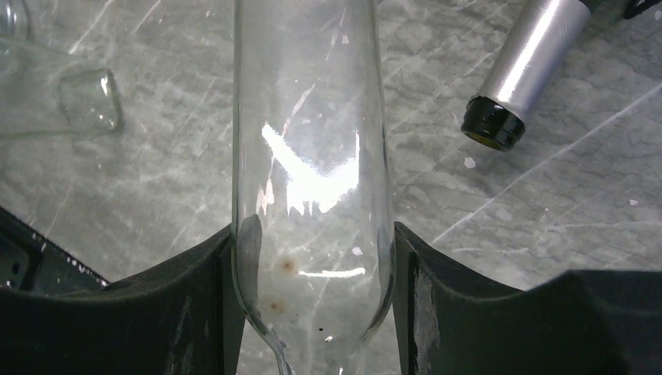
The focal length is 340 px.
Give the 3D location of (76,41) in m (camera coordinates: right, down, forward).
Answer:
(-0.204, -0.113, 0.262)

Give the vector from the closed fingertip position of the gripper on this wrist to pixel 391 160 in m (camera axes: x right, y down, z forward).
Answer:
(0.042, -0.036, 0.077)

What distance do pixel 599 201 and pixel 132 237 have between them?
0.332 metres

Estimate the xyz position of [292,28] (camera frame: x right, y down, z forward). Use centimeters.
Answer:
(-1.8, -6.3, 13.5)

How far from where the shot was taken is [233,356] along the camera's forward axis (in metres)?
0.119

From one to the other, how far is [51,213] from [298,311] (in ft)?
0.920

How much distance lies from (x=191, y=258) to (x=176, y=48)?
0.208 meters

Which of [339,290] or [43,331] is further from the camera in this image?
[339,290]

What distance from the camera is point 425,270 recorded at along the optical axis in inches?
3.56

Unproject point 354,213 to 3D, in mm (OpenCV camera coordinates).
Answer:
(7, 11, 129)

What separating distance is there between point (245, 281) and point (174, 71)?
19.4cm

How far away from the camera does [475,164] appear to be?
0.712 ft

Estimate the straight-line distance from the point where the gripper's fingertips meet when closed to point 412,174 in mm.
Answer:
97

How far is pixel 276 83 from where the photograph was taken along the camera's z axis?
0.134 m

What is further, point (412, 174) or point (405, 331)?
point (412, 174)

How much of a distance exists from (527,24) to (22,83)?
0.365 m

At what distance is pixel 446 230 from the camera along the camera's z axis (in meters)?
0.224

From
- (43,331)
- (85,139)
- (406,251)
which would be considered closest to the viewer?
(43,331)

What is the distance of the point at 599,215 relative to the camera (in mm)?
207

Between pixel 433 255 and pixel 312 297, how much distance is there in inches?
1.78

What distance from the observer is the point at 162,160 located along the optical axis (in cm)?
25.7

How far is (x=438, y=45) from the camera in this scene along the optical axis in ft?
0.705

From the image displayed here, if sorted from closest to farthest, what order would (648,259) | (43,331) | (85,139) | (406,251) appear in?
(43,331) → (406,251) → (648,259) → (85,139)

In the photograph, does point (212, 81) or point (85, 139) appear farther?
point (85, 139)

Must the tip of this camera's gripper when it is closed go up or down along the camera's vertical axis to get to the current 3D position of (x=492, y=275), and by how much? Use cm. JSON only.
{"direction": "down", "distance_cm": 4.0}

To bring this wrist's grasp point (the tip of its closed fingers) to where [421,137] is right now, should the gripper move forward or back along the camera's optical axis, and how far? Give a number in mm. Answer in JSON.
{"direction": "forward", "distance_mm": 72}

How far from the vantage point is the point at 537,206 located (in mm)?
213
